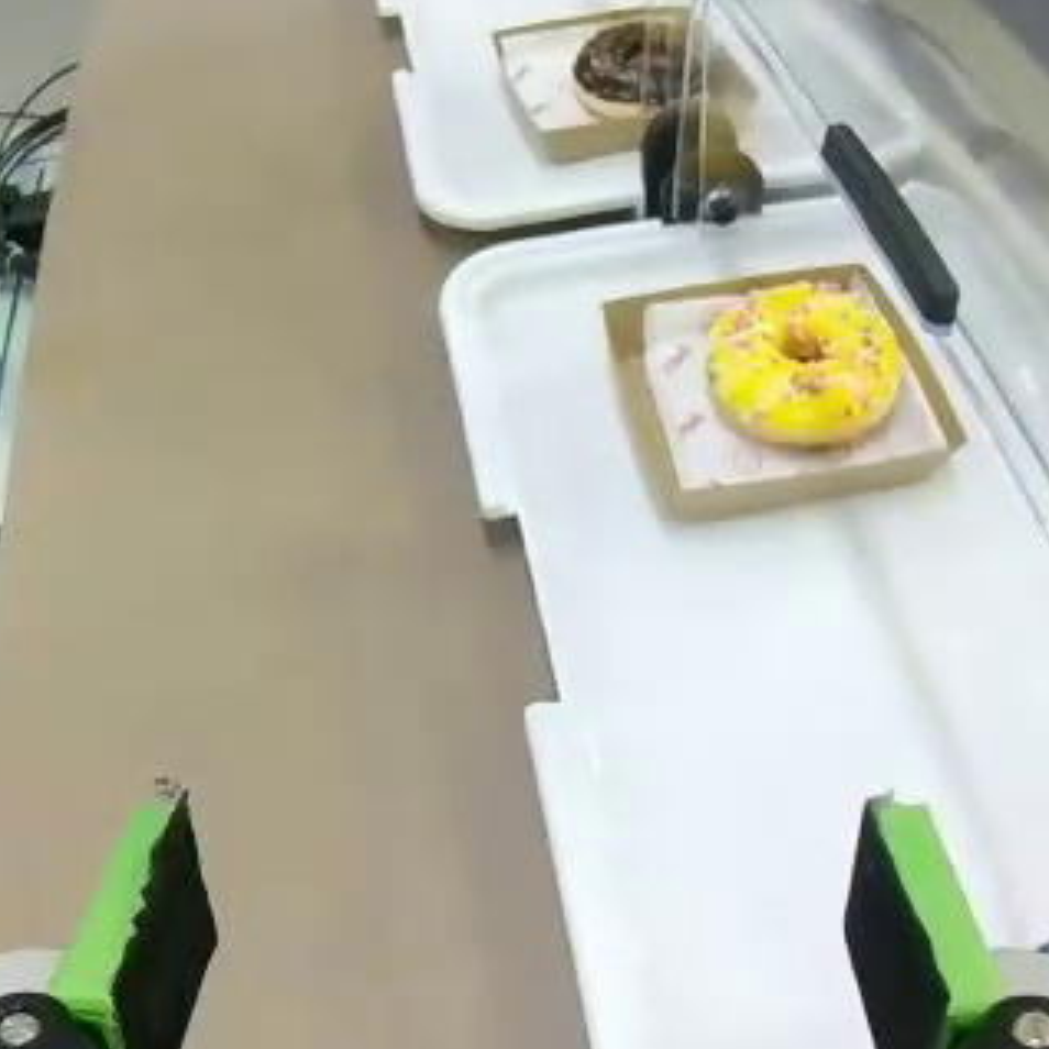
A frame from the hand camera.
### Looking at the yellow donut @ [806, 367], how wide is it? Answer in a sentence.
The width of the yellow donut @ [806, 367] is 92 millimetres.

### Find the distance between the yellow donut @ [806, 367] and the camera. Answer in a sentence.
The yellow donut @ [806, 367] has a depth from the camera of 536 millimetres.

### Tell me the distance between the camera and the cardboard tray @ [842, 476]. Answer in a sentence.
From the viewpoint of this photo, the cardboard tray @ [842, 476] is 515 millimetres away.

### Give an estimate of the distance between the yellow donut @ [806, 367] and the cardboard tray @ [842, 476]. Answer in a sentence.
distance from the yellow donut @ [806, 367] to the cardboard tray @ [842, 476] is roughly 56 millimetres

